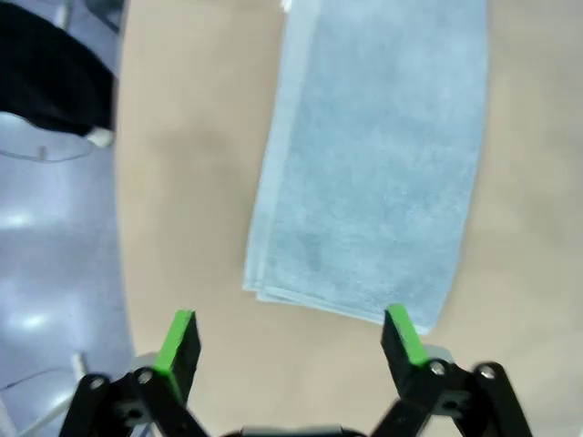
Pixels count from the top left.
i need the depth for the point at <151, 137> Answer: Close to 29.6 cm.
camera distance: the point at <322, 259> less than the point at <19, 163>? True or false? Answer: True.
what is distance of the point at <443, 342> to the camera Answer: Roughly 27.2 cm from the viewpoint.
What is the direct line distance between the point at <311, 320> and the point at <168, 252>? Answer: Around 15.2 cm.
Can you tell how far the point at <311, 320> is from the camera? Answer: Close to 29.2 cm.
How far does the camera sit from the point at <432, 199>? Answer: 25.8 cm from the camera.
